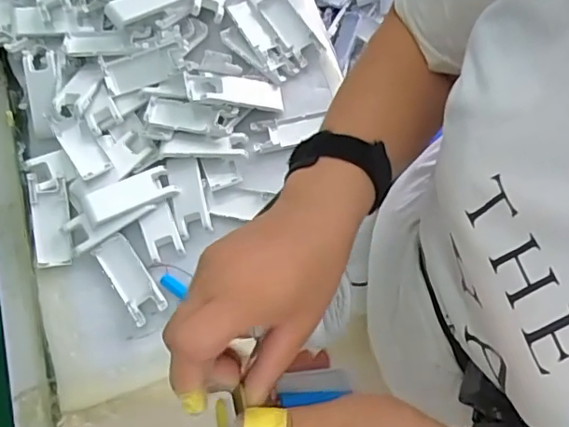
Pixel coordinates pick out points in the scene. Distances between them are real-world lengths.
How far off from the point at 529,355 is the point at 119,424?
459 mm

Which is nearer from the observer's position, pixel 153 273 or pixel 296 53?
pixel 153 273

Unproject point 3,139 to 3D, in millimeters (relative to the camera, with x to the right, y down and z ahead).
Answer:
(-344, -91, 660)

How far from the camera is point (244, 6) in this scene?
2.274 ft

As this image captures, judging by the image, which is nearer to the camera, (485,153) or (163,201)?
(485,153)

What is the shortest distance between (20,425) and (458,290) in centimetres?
48.8

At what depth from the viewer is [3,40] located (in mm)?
648

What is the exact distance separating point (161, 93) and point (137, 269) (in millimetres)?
213

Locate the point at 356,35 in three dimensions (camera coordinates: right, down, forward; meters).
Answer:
(0.123, -0.301, 0.915)

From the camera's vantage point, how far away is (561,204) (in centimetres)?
23.2

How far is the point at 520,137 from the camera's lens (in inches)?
9.60

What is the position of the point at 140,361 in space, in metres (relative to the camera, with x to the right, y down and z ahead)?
(-0.155, 0.159, 0.580)

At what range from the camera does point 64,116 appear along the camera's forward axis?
0.630 m

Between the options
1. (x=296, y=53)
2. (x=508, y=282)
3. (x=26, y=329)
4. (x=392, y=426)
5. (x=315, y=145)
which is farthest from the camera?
(x=296, y=53)

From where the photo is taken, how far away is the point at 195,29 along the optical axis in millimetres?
686

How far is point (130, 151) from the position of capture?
63.5cm

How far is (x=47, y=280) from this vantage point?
0.602 meters

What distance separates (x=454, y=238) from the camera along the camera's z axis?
0.285m

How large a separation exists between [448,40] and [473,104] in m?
0.095

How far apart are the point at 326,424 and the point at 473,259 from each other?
117 millimetres

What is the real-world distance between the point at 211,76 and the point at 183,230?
184 millimetres

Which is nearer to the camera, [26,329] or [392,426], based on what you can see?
[392,426]

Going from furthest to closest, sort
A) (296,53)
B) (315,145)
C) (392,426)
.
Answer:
(296,53) → (315,145) → (392,426)
